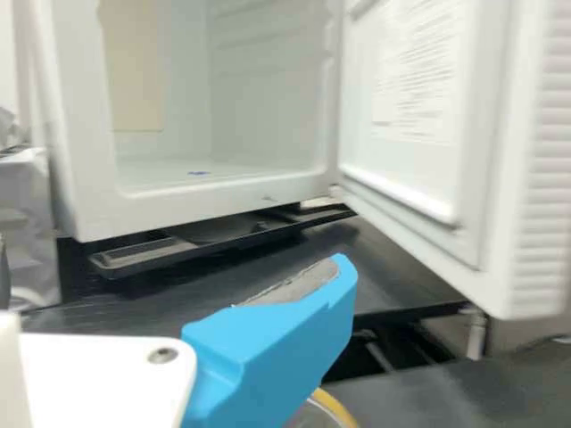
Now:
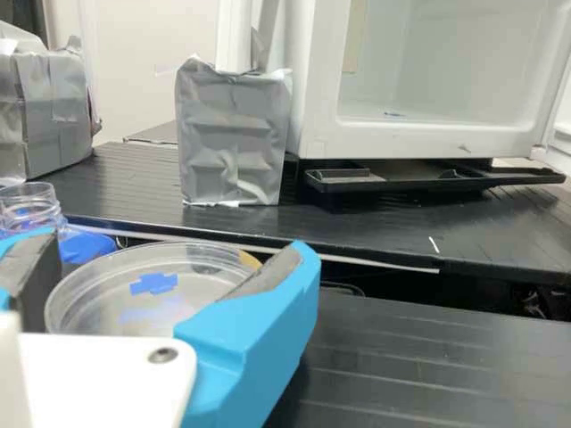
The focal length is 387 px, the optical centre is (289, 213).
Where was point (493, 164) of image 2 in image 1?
[302, 207]
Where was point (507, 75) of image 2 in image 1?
[296, 125]
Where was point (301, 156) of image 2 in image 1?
[82, 240]
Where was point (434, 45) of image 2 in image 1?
[234, 101]
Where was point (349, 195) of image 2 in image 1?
[156, 269]
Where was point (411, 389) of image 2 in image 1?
out of view
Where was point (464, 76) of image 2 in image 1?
[264, 128]
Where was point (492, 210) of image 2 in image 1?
[301, 255]
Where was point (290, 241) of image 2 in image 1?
hidden
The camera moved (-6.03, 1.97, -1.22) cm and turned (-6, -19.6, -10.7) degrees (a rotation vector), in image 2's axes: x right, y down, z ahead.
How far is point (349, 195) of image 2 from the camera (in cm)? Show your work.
In image 1: (156, 269)
Lens distortion: small
Corrected for the turn = (156, 269) rotated by (6, 19.6, 10.7) degrees = (289, 214)
Disparity in x = 289 − 349 = -60 px
Pixels from centre = 289 − 289 = 0 px
Depth = (focal length × move right − pixels from centre × move ahead) / disparity = (387 × (-6.03) − 0 × (-1.22)) / (-60) = (-2333.61 − 0) / (-60) = -2333.61 / (-60) = 38.9 cm
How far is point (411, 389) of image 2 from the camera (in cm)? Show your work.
In image 1: out of view, so can't triangulate
Depth by eye ≈ 15.7 cm
